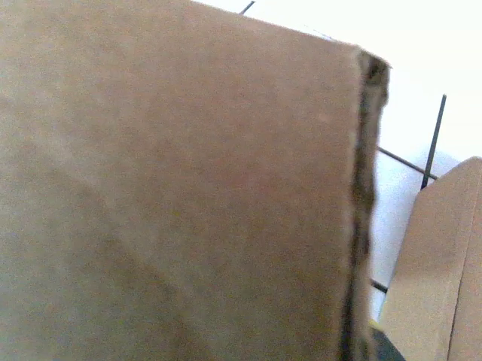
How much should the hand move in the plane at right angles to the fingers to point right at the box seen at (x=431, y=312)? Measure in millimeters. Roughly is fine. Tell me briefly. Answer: Move 82 mm to the right and 37 mm down.
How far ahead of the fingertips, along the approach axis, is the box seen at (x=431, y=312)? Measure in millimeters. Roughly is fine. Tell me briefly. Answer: 24 mm or so.
